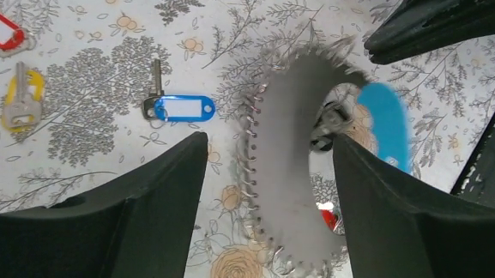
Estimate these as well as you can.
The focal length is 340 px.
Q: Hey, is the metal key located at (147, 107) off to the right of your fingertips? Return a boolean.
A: False
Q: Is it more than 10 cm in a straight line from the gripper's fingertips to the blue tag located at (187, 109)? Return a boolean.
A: True
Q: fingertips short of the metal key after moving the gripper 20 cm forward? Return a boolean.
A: False
